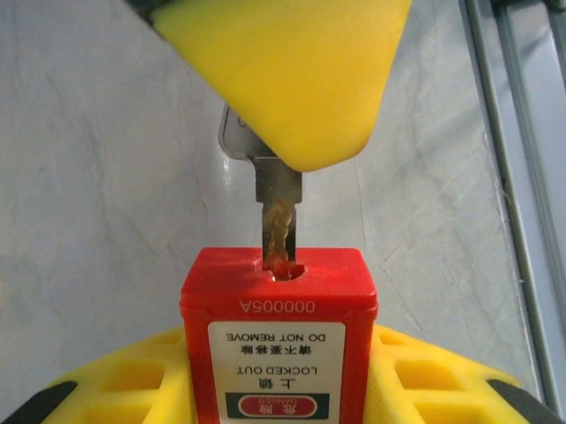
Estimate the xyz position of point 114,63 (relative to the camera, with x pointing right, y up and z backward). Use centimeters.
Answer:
(-18.5, 17.0, -39.0)

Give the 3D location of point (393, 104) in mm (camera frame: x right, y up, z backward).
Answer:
(90, 84, -267)

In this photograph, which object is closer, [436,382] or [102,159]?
[436,382]

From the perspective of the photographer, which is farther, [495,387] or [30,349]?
[30,349]

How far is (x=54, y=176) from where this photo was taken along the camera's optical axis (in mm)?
410

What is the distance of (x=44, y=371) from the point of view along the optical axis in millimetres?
384

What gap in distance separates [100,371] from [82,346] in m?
0.364

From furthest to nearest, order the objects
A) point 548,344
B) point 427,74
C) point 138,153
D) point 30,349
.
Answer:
point 30,349, point 138,153, point 427,74, point 548,344

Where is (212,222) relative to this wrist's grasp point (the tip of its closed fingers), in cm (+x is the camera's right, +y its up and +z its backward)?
(-6.1, 2.7, -22.6)

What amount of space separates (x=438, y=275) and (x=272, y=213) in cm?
20.9

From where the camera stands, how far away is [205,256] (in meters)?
0.080

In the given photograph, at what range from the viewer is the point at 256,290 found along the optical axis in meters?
0.066

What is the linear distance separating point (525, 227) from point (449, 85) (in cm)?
11.3

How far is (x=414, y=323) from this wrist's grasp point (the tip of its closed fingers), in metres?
0.187

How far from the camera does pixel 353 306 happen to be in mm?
64

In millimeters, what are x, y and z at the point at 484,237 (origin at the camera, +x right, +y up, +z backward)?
(141, -16, -235)

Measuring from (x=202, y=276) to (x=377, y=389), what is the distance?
4.0 centimetres

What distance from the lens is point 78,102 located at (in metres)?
0.408

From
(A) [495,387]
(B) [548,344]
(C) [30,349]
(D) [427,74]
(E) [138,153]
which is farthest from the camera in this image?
(C) [30,349]

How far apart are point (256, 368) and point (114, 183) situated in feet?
1.157

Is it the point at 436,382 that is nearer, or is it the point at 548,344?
the point at 436,382

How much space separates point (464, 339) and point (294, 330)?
8.57 inches

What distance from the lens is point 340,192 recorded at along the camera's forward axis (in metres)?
0.277

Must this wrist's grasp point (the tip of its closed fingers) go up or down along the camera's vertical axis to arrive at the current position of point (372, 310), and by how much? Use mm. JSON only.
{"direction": "up", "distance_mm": 17}

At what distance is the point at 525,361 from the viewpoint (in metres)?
0.220

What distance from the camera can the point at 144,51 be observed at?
37.4 cm

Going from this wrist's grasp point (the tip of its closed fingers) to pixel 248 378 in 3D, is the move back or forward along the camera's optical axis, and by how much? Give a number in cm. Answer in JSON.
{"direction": "back", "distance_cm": 2.2}
